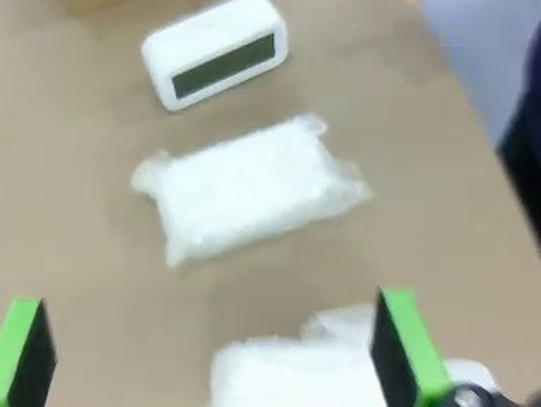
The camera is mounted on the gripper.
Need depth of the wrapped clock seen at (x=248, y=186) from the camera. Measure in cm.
Roughly 50.0 centimetres from the viewpoint.
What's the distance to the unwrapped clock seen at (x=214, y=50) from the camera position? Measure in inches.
Its depth is about 21.5 inches.
